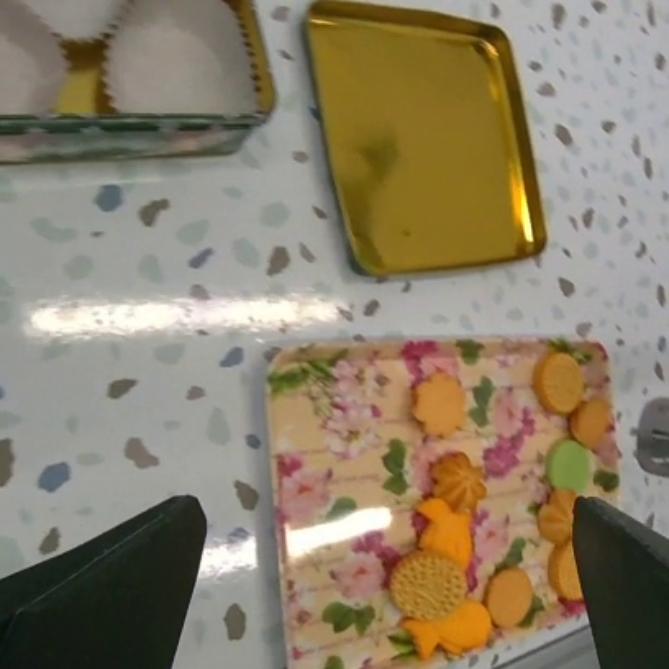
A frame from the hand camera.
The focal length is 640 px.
If air were blown at the flower-shaped orange cookie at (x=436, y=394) from the outside inward toward the photo's middle, which way would the flower-shaped orange cookie be pushed, left or right?
[a] right [b] left
b
If the robot grabbed at the view's centre and missed the flower-shaped orange cookie, which way should the next attempt move, right or left?
[a] right [b] left
a
